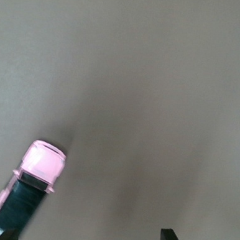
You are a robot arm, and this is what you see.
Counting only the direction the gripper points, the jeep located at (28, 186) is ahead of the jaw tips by 5 in.
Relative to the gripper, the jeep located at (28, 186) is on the left.
